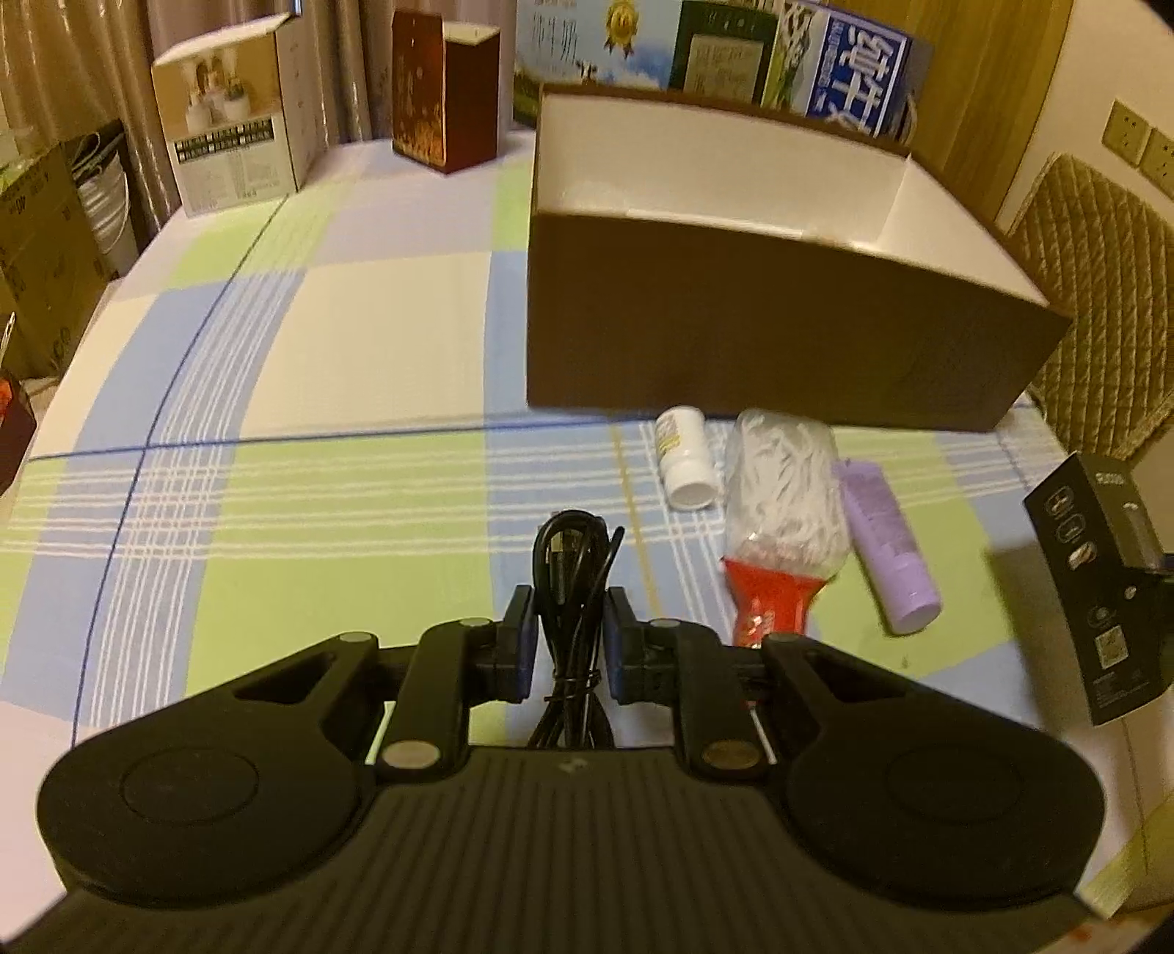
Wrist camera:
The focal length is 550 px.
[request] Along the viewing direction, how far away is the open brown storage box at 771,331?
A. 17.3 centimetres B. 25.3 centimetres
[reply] B
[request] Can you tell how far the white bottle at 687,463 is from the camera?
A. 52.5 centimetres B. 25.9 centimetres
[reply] B
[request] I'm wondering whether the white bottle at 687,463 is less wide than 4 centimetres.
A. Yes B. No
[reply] A
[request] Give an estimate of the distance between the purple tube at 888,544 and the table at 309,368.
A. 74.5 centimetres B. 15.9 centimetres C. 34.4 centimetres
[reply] C
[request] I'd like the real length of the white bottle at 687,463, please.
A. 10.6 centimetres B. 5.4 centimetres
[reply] B
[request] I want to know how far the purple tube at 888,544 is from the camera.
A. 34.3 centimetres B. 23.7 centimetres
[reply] B
